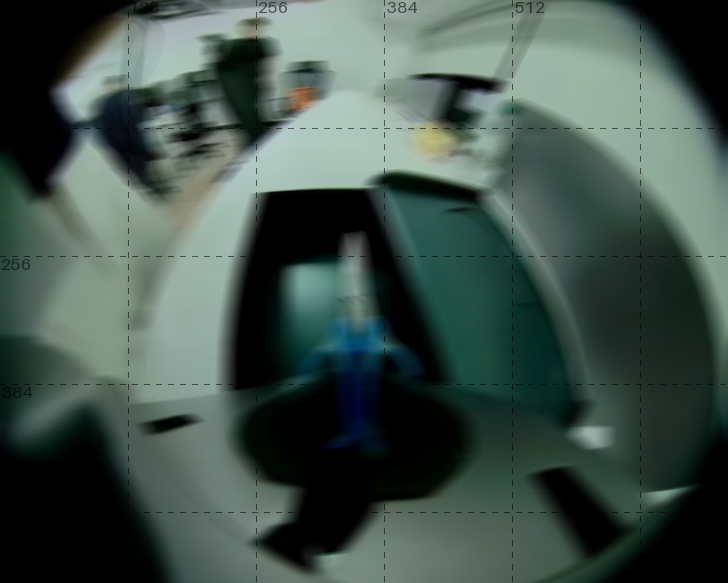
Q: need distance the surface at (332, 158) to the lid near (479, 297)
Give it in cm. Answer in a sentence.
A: The distance from the surface at (332, 158) to the lid near (479, 297) is 34.6 cm.
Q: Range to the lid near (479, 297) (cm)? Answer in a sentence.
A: The lid near (479, 297) has a depth from the camera of 10.0 cm.
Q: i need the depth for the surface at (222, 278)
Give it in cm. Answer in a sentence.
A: In this image, the depth of the surface at (222, 278) is roughly 14.3 cm.
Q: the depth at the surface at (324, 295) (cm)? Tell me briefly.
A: The depth of the surface at (324, 295) is 15.3 cm.
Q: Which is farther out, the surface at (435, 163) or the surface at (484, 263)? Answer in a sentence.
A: Measured from the camera, the farther of the surface at (435, 163) and the surface at (484, 263) is the surface at (435, 163).
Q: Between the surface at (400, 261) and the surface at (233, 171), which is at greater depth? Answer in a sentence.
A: Of the two, the surface at (400, 261) and the surface at (233, 171), the farther is the surface at (233, 171).
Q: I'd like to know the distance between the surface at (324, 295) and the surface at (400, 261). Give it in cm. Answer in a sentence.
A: The actual distance between the surface at (324, 295) and the surface at (400, 261) is close to 7.9 cm.
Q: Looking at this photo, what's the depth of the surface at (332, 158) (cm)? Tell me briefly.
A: The depth of the surface at (332, 158) is 28.6 cm.
